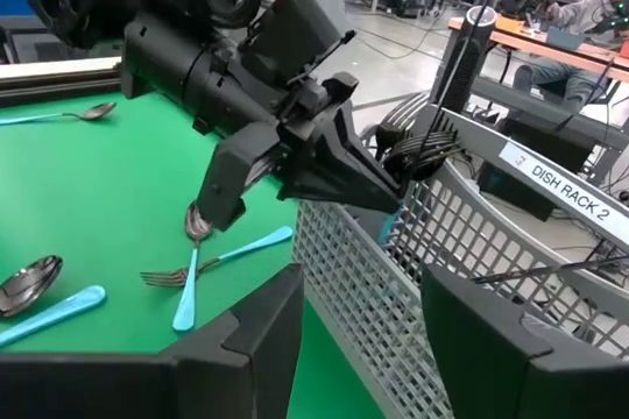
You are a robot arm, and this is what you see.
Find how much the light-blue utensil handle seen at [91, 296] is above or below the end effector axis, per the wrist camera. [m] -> Down: 0.134 meters.
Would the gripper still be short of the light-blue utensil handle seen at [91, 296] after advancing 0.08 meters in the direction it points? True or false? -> True.
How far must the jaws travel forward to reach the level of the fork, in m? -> 0.224 meters.
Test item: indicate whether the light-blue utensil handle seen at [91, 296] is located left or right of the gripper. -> Left.
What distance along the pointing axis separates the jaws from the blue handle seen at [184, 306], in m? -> 0.197 meters.
